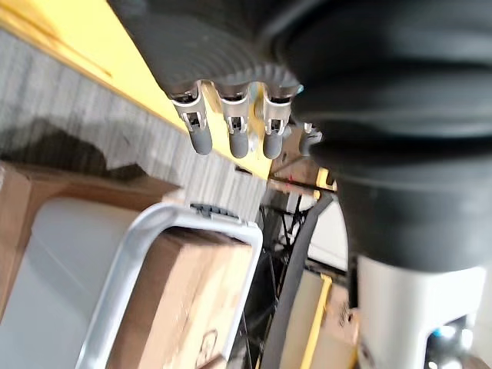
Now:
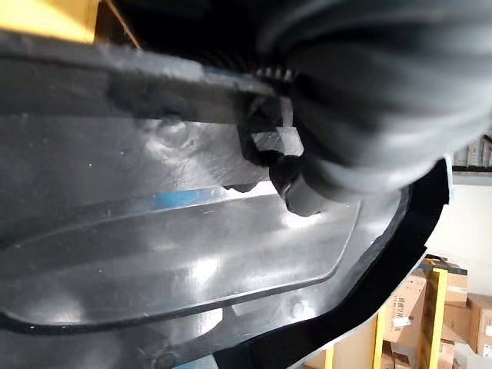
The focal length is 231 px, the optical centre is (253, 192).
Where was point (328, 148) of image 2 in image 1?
on the gripper
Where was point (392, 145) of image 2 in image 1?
moved
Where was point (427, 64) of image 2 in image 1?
moved
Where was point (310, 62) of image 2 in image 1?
on the gripper
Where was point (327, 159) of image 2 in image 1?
on the gripper
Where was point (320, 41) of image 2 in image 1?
on the gripper
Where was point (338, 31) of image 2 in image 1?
on the gripper
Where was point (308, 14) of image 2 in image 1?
on the gripper
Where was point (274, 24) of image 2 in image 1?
on the gripper
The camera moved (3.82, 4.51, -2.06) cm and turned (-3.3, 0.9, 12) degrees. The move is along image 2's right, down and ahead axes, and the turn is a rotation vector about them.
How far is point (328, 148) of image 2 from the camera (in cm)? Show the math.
In image 1: it moves with the camera, so can't triangulate
Depth by eye ≈ 6.2 cm
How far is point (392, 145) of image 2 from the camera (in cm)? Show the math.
In image 1: it moved, so can't triangulate
Depth by eye ≈ 5.3 cm
